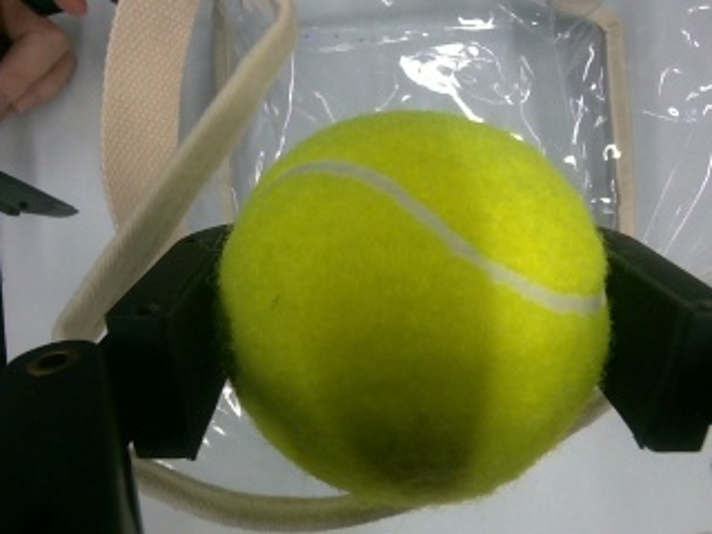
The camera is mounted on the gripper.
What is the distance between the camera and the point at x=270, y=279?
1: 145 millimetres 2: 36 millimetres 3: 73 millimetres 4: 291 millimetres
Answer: 3: 73 millimetres
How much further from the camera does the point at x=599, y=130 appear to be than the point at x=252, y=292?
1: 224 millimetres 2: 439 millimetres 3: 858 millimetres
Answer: 1: 224 millimetres
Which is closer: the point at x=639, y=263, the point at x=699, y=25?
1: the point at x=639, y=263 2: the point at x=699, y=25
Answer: 1: the point at x=639, y=263
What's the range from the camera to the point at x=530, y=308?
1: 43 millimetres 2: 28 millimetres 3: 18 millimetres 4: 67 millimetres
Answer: 4: 67 millimetres
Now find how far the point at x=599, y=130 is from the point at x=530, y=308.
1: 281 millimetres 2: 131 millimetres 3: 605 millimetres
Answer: 1: 281 millimetres
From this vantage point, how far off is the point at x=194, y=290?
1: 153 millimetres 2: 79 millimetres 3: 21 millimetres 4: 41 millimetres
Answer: 2: 79 millimetres
